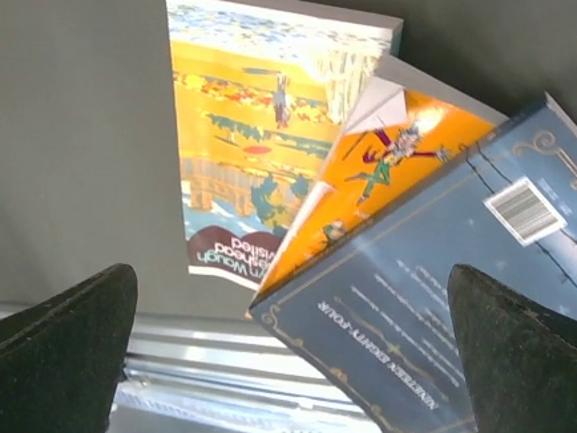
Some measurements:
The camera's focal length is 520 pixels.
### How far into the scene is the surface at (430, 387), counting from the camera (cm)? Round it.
32 cm

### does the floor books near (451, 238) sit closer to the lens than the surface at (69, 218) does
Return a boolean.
true

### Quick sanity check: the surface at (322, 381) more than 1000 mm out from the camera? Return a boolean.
false

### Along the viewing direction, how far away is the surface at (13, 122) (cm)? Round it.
46 cm

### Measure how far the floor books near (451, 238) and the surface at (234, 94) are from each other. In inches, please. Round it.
6 in

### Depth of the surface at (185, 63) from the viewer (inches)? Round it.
12 in

